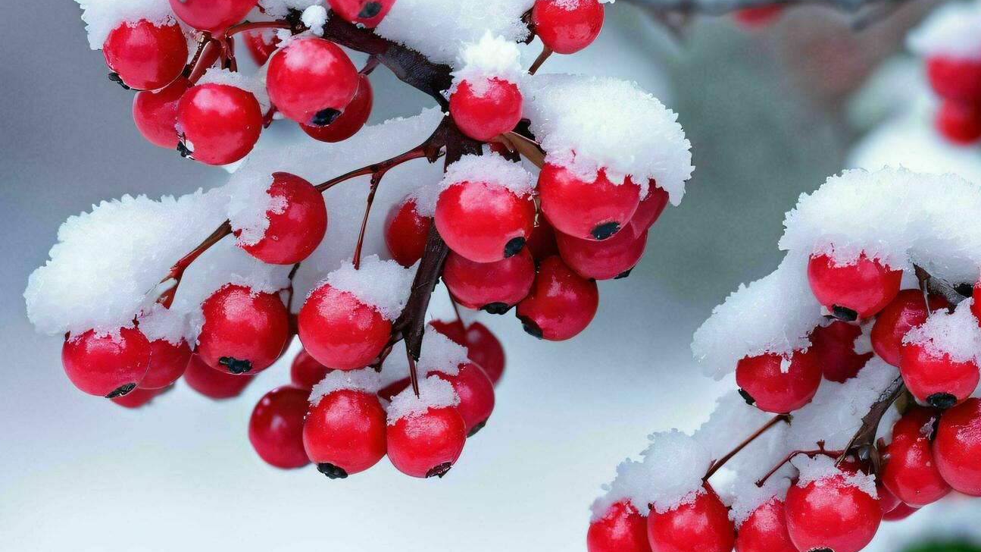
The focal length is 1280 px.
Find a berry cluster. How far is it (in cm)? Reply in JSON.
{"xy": [281, 230], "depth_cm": 10.8}
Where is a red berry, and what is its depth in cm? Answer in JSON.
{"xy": [586, 202], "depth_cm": 10.3}
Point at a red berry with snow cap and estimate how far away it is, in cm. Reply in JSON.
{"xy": [979, 447], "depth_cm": 11.1}
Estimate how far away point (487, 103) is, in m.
0.104
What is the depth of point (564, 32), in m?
0.112
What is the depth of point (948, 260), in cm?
11.6
